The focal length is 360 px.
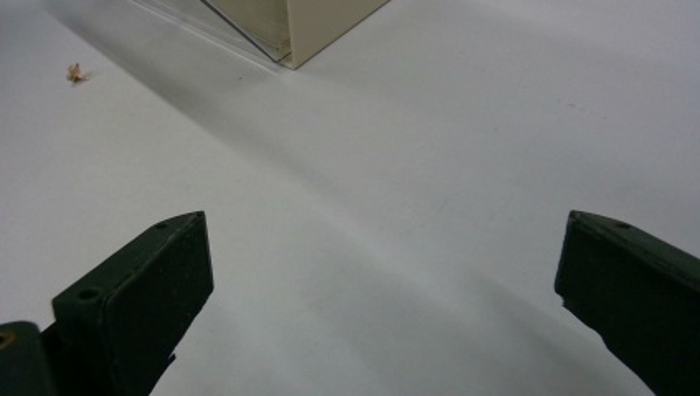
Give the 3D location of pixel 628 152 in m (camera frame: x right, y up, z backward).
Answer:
(0.114, 0.018, -0.146)

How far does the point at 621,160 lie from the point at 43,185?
0.277 meters

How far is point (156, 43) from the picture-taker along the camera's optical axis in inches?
10.45

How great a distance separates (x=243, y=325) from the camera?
128mm

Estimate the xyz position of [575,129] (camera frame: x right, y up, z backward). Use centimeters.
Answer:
(9.9, 3.0, -15.7)

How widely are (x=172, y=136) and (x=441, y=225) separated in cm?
15.3

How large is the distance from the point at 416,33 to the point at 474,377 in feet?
0.626

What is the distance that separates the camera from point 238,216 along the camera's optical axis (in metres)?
0.157

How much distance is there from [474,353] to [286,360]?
0.060 m

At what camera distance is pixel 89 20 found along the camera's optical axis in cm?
31.0

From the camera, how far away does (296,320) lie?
126mm

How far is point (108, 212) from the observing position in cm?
17.1

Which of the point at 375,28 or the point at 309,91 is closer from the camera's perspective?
the point at 309,91

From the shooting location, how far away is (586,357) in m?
0.106

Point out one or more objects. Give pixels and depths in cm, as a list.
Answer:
- small crumb [76,73]: 24.8 cm

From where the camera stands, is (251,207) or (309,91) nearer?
(251,207)

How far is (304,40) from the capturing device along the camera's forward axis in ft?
0.688

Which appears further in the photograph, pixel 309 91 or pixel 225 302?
pixel 309 91
